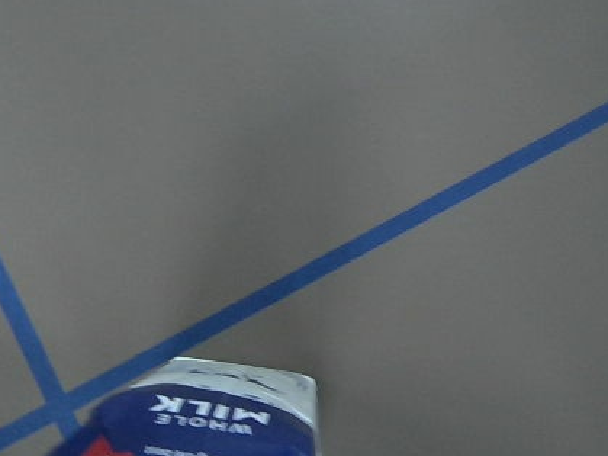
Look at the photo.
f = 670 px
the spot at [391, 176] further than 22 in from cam no
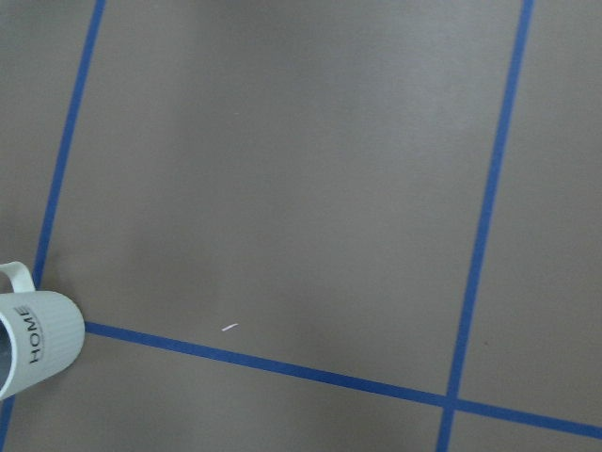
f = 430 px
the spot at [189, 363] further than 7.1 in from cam yes
